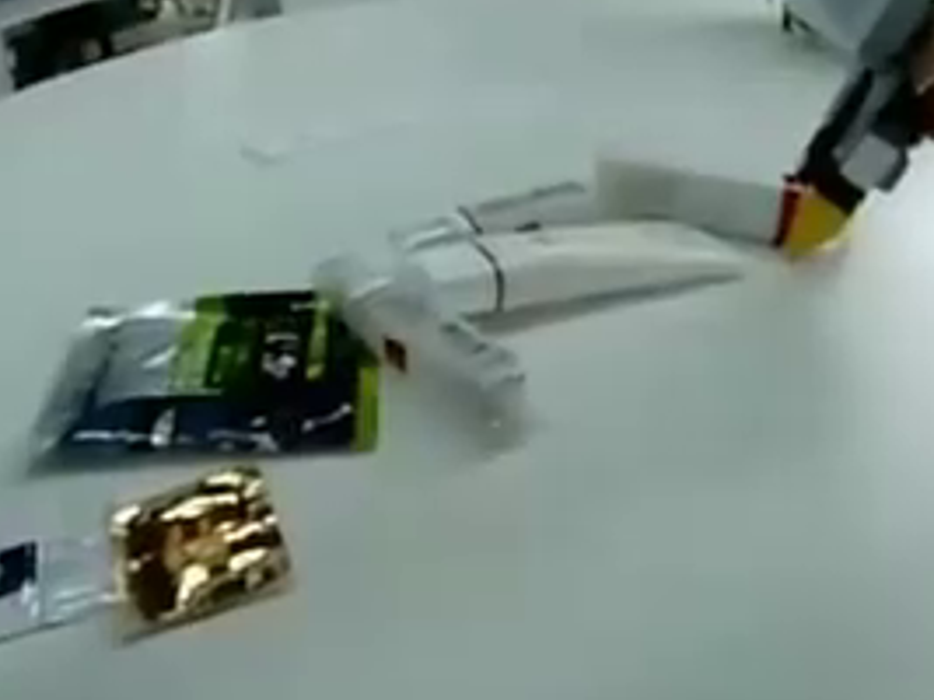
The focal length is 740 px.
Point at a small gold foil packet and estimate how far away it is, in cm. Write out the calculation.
Pixel: (197, 547)
Opposite edges: (118, 575), (277, 522)
Span in the image = sqrt((277 - 118)^2 + (575 - 522)^2) = 168 px
Real span ≈ 6.3 cm
Depth = focal length * real span / span in the image = 740 * 6.3 / 168 = 27.8 cm
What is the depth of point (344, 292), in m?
0.339
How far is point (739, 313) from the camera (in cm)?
34.5
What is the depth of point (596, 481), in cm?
27.4
